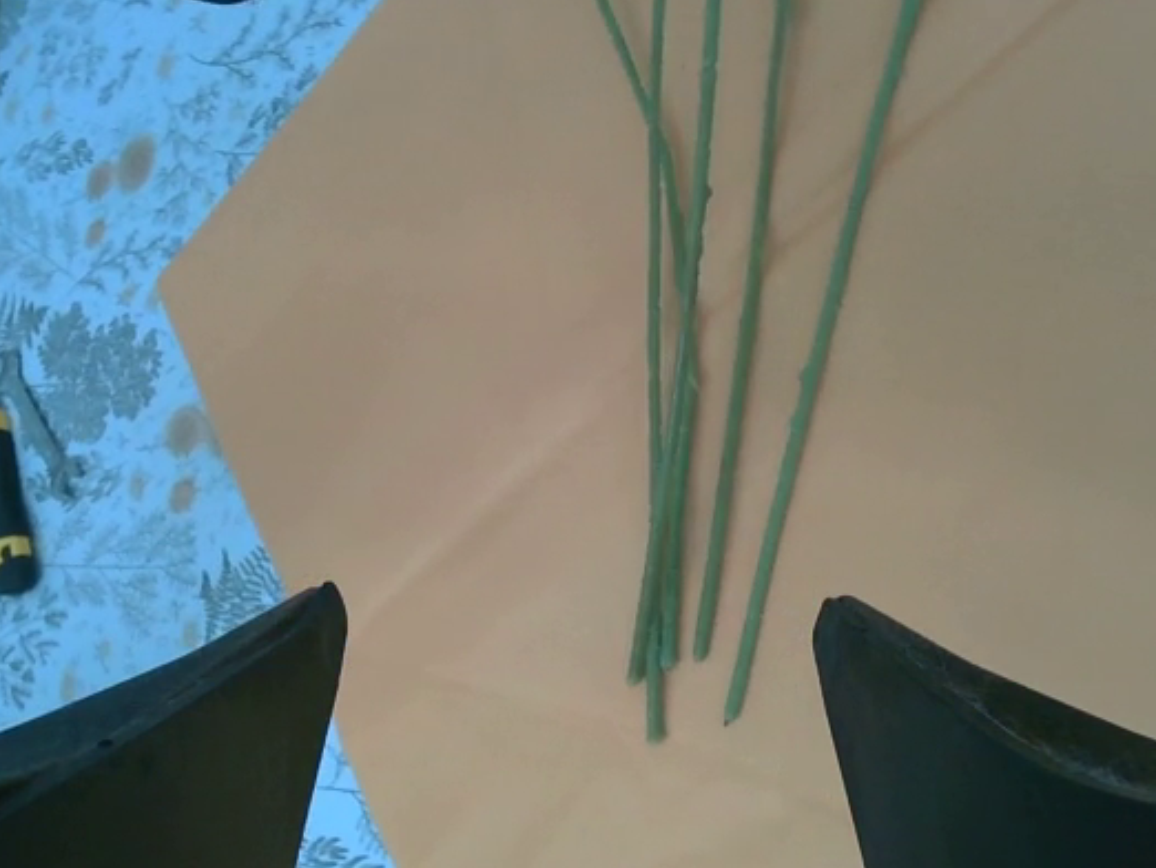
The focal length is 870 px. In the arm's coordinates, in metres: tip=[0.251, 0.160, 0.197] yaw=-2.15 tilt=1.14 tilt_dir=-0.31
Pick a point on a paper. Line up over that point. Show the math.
Paper: at (1048, 477)
Spot straight below the gripper: (850, 643)
Gap right in the picture: about 0.066 m
Gap up in the picture: about 0.052 m
Picture right, in the arm's axes = (cos(yaw), sin(yaw)) = (cos(-2.15), sin(-2.15)) = (-0.547, -0.837)
Picture up, in the arm's axes = (-sin(yaw), cos(yaw)) = (0.837, -0.547)
Move = gap right * picture right + gap up * picture up = 0.066 * (-0.547, -0.837) + 0.052 * (0.837, -0.547) = (0.007, -0.084) m
New position = tip + move = (0.251, 0.160) + (0.007, -0.084) = (0.258, 0.076) m
Length of the move = sqrt(0.007^2 + (-0.084)^2) = 0.084 m
Already lined up (within 0.02 m)? 0.084 >= 0.02, so no
